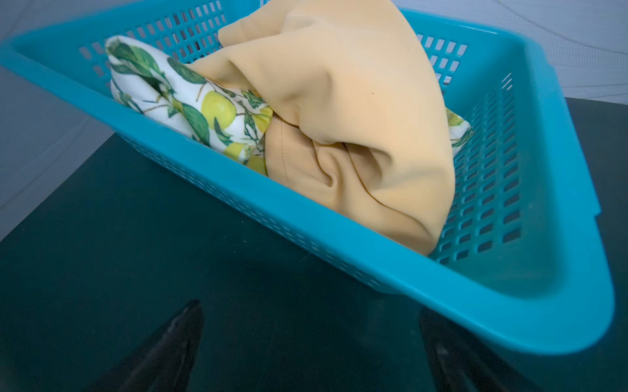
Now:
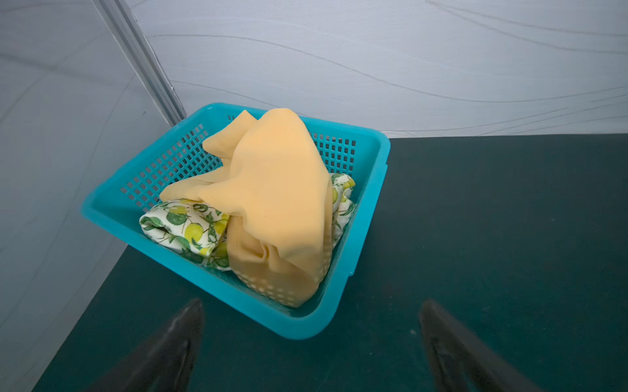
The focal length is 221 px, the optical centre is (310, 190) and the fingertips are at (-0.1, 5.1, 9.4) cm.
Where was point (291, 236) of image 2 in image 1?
[416, 143]
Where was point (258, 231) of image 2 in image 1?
[351, 121]
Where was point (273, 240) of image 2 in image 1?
[385, 142]
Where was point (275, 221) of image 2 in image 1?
[390, 107]
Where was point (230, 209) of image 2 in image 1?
[291, 83]
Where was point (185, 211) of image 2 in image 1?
[201, 75]
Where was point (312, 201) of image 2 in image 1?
[436, 100]
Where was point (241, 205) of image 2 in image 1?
[325, 66]
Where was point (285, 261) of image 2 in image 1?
[373, 199]
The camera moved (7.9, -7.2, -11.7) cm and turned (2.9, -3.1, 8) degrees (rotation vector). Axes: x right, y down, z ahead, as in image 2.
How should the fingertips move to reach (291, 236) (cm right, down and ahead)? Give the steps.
Match in image 1: (416, 143)
Lens distortion: small
Corrected for the turn = (416, 143) rotated by (-2.9, 3.1, -8) degrees = (423, 138)
Parallax in x = 423 - 291 = 132 px
Pixels from centre = 423 - 310 = 113 px
Depth = (focal length · move right - pixels from centre · move ahead) / parallax = (221 · 7.9 - 113 · (-11.7)) / 132 = (1745.9 - (-1322.1)) / 132 = 3068 / 132 = 23.2 cm
Right of the camera ≈ -2.0 cm
Down from the camera ≈ 4.6 cm
Offset = (right, down, depth) - fingertips = (-2.0, 4.6, 23.2) - (-0.1, 5.1, 9.4) = (-1.9, -0.5, 13.8) cm
If I closed now, would that point be between the fingertips? no
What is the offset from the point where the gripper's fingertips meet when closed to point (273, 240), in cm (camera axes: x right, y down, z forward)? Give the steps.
Match in image 1: (385, 142)
Lens distortion: small
Corrected for the turn = (385, 142) rotated by (-2.9, 3.1, -8) degrees = (391, 142)
Parallax in x = 391 - 273 = 118 px
Pixels from centre = 391 - 310 = 81 px
Depth = (focal length · move right - pixels from centre · move ahead) / parallax = (221 · 7.9 - 81 · (-11.7)) / 118 = (1745.9 - (-947.7)) / 118 = 2693.6 / 118 = 22.8 cm
Right of the camera ≈ -3.8 cm
Down from the camera ≈ 4.9 cm
Offset = (right, down, depth) - fingertips = (-3.8, 4.9, 22.8) - (-0.1, 5.1, 9.4) = (-3.7, -0.2, 13.4) cm
If I closed now, would that point be between the fingertips? no
